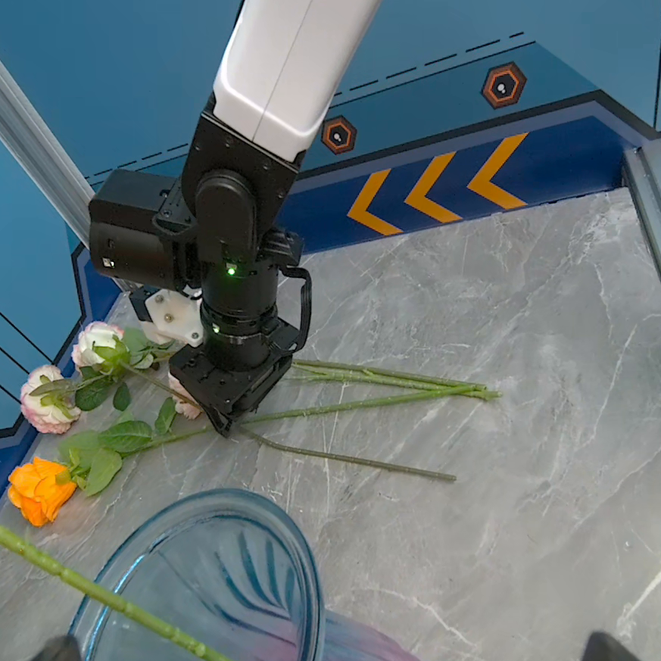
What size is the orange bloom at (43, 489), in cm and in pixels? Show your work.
Real size ≈ 5.8 cm
Edge pixels: (19, 466), (61, 507)
Size in the image = √((61 − 19)² + (507 − 466)²) = 59 px
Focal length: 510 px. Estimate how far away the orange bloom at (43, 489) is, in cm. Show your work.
Depth = focal length × real size / size in the image = 510 × 5.8 / 59 = 50.1 cm
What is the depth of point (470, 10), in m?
0.52
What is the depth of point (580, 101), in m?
0.56
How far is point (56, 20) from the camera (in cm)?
59.7
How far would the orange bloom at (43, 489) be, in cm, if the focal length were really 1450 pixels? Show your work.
Depth = focal length × real size / size in the image = 1450 × 5.8 / 59 = 142.5 cm
